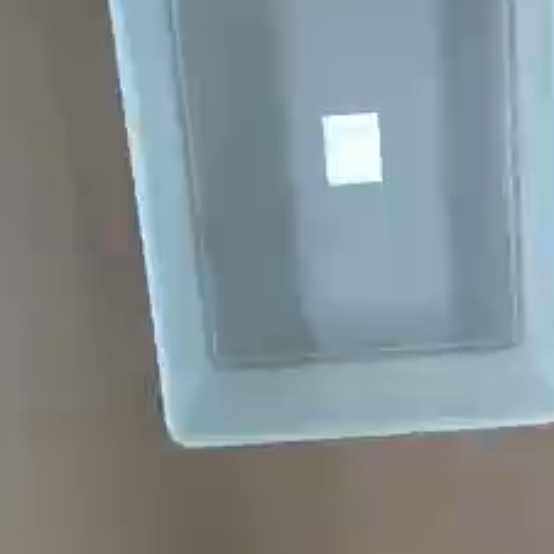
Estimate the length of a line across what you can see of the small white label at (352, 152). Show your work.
Physical size ≈ 4.6 cm
Endpoints: (350, 113), (354, 184)
Size in the image = √((354 − 350)² + (184 − 113)²) = 71 px
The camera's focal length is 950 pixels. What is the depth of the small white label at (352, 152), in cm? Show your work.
Distance = focal length × physical size / size in the image = 950 × 4.6 / 71 = 61.5 cm
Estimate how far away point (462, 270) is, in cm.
63.1
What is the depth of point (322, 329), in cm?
64.3
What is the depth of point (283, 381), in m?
0.63
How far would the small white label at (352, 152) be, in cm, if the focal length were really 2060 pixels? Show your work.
Distance = focal length × physical size / size in the image = 2060 × 4.6 / 71 = 133.5 cm
